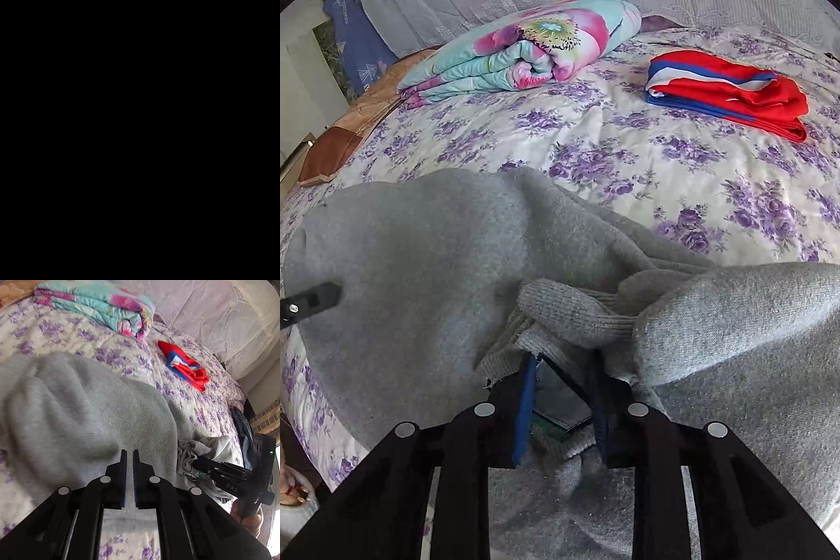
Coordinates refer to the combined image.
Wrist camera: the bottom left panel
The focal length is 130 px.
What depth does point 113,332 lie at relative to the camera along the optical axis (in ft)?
1.043

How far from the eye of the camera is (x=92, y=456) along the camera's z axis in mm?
122

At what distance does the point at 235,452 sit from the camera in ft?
1.565

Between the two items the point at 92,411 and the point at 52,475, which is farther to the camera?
the point at 92,411

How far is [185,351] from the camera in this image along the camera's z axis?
0.637 m

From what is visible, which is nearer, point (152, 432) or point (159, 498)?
point (159, 498)

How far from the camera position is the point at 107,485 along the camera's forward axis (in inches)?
2.70

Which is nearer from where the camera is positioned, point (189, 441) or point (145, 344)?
point (189, 441)

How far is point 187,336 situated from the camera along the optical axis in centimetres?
63.9

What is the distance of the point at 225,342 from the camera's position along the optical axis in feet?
1.975

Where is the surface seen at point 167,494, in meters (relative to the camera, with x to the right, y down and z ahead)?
(0.015, 0.040, 0.063)

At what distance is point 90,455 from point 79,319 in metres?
0.361

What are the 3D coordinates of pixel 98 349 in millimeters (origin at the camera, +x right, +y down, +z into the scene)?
(-85, -150, 242)

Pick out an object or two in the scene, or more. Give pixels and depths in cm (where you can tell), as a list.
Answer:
- bunched waistband (197, 448): 22.5 cm
- flowered bed (22, 336)

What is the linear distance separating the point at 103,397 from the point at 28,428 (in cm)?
9.4

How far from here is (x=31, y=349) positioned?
0.471 feet

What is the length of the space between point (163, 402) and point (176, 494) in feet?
0.572

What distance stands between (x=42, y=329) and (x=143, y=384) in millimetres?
244
